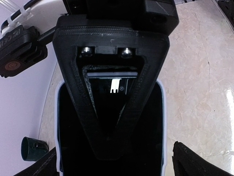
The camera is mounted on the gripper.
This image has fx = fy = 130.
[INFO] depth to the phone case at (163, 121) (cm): 7.8
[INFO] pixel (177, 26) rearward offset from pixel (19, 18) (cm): 23.3
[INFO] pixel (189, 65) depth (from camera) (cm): 24.9
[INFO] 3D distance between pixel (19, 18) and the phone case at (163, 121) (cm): 12.9
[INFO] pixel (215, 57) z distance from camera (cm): 21.9
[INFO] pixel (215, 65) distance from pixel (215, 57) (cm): 2.2
